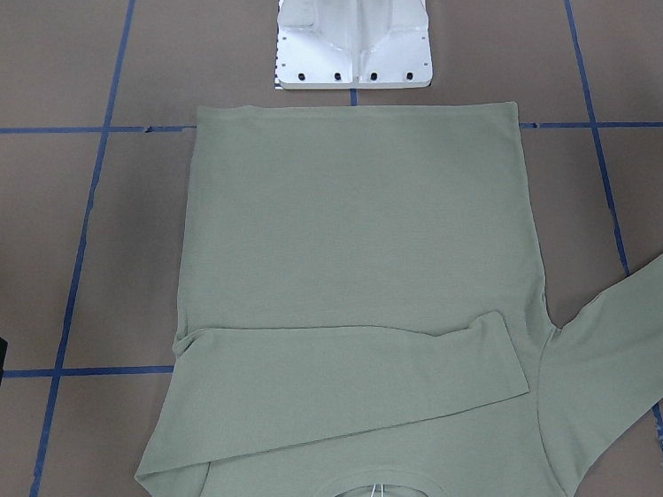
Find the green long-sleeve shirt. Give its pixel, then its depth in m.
(373, 361), 0.833 m
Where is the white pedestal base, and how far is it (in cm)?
(343, 22), 97.7 cm
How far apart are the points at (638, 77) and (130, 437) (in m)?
0.988
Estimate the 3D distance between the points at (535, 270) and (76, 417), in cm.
65.3
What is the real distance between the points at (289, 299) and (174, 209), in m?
0.235
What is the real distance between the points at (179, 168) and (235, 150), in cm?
9.0
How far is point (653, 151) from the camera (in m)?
1.008
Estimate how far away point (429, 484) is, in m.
0.769
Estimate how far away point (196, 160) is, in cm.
95.1
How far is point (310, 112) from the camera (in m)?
1.006
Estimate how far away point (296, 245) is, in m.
0.905
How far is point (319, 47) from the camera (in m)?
1.048
